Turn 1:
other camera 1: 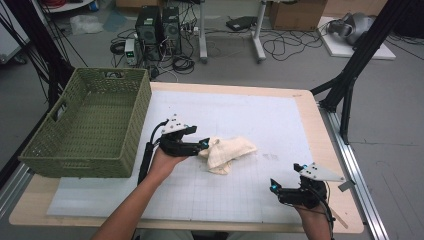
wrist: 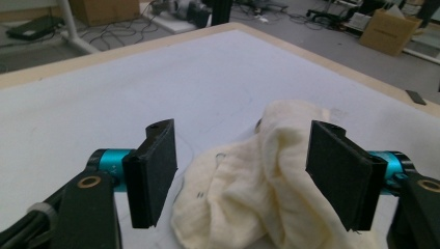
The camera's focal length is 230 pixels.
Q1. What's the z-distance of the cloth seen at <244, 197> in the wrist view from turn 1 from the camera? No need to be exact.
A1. 167 mm

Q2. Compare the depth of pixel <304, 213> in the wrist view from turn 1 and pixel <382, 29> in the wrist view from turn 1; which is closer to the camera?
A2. Pixel <304, 213> in the wrist view from turn 1

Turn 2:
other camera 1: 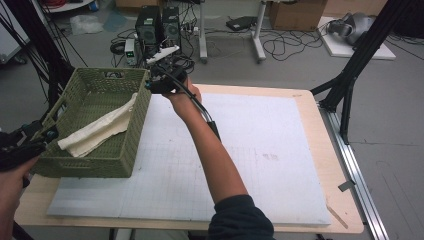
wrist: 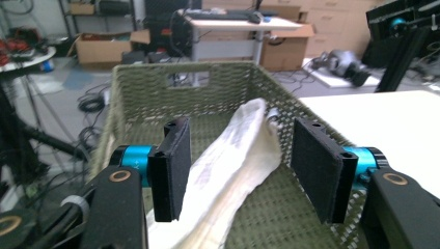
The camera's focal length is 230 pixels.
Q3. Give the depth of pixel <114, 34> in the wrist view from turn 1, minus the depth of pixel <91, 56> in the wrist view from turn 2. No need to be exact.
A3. -337 mm

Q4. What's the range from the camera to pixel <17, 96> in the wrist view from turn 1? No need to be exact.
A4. 255 mm

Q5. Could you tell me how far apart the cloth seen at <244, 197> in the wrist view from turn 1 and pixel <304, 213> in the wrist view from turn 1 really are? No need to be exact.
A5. 43 mm

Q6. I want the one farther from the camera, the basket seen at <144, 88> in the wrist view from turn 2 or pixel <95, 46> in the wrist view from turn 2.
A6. Pixel <95, 46> in the wrist view from turn 2

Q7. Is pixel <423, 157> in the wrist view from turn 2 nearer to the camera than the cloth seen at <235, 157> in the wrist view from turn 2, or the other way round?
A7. The cloth seen at <235, 157> in the wrist view from turn 2

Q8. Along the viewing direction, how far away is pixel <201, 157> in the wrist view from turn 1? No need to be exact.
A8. 216 mm

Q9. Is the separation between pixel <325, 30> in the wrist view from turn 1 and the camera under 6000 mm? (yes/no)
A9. Yes

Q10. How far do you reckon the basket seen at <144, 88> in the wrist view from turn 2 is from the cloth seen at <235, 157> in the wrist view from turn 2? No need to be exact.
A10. 226 mm

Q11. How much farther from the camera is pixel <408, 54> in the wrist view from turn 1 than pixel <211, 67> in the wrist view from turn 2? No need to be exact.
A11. 2183 mm

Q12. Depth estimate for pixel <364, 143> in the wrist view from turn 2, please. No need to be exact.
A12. 452 mm

